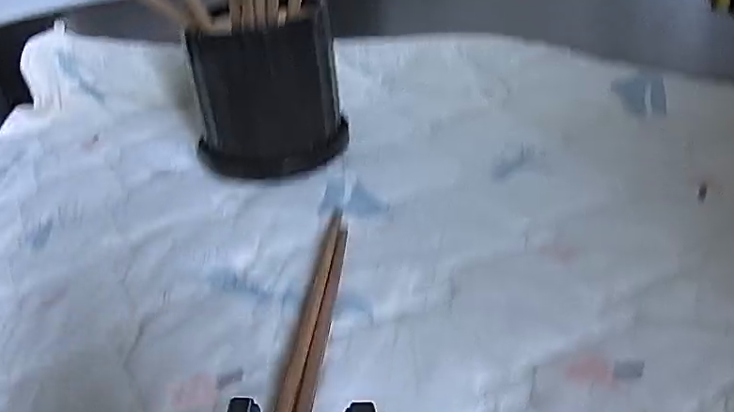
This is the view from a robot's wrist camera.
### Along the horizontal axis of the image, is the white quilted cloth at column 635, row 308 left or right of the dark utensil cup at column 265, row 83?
right

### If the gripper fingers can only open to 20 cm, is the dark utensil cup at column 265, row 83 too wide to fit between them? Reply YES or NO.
NO.

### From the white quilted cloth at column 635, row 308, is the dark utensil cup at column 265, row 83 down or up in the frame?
up

